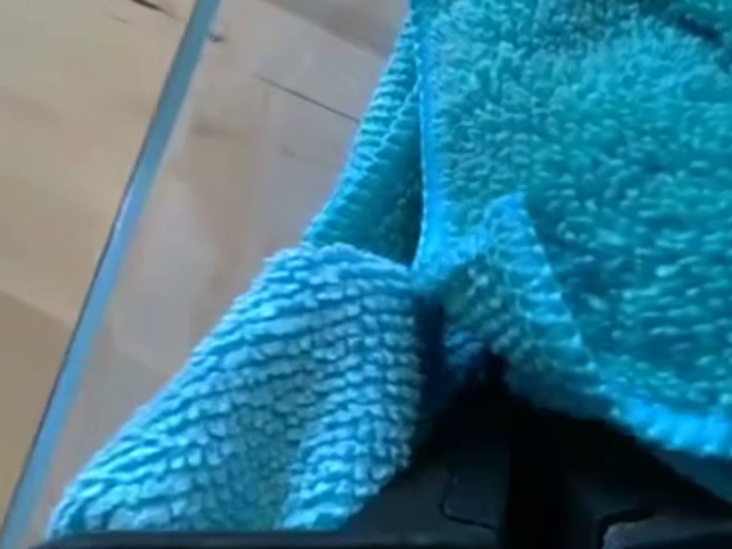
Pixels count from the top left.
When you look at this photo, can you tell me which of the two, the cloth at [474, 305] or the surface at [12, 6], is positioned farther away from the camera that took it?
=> surface at [12, 6]
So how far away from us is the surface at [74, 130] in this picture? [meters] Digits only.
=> 0.146
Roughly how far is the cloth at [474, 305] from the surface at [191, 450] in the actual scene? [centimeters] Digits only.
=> 3.7
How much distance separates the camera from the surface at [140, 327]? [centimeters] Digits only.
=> 14.4
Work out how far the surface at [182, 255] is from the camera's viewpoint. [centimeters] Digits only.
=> 14.2
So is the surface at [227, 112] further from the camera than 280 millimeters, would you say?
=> No
